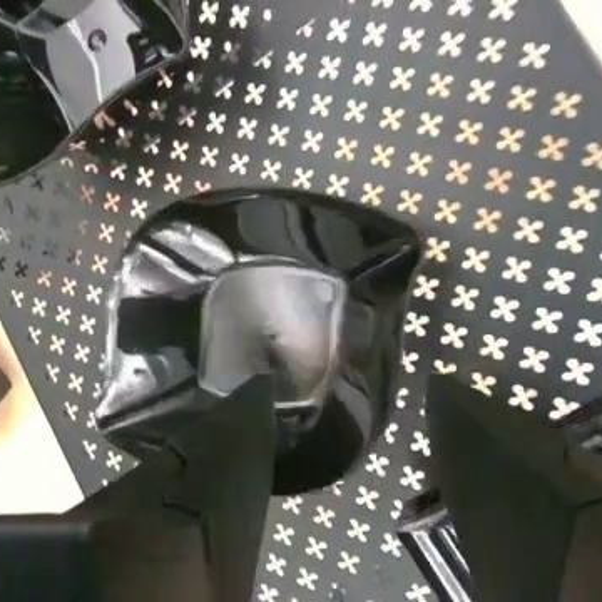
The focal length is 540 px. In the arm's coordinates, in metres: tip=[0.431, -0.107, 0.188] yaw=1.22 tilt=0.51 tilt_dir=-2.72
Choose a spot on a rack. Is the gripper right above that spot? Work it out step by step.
Rack: at (564, 251)
Spot straight below the gripper: (393, 375)
Error right in the picture: about 0.041 m
Error up in the picture: about 0.032 m
Picture right, in the arm's axes = (cos(yaw), sin(yaw)) = (cos(1.22), sin(1.22)) = (0.344, 0.939)
Picture up, in the arm's axes = (-sin(yaw), cos(yaw)) = (-0.939, 0.344)
Move = error right * picture right + error up * picture up = 0.041 * (0.344, 0.939) + 0.032 * (-0.939, 0.344) = (-0.016, 0.050) m
Target = tip + move = (0.431, -0.107) + (-0.016, 0.050) = (0.415, -0.057) m
Length of the move = sqrt((-0.016)^2 + 0.050^2) = 0.052 m
Lined up (within 0.02 m)? 0.052 >= 0.02, so no
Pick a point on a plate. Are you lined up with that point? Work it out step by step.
Plate: at (255, 335)
Spot straight below the gripper: (393, 375)
Error right in the picture: about -0.034 m
Error up in the picture: about 0.010 m
Picture right, in the arm's axes = (cos(yaw), sin(yaw)) = (cos(1.22), sin(1.22)) = (0.344, 0.939)
Picture up, in the arm's axes = (-sin(yaw), cos(yaw)) = (-0.939, 0.344)
Move = error right * picture right + error up * picture up = -0.034 * (0.344, 0.939) + 0.010 * (-0.939, 0.344) = (-0.021, -0.028) m
Target = tip + move = (0.431, -0.107) + (-0.021, -0.028) = (0.410, -0.135) m
Length of the move = sqrt((-0.021)^2 + (-0.028)^2) = 0.035 m
Lined up (within 0.02 m)? 0.035 >= 0.02, so no
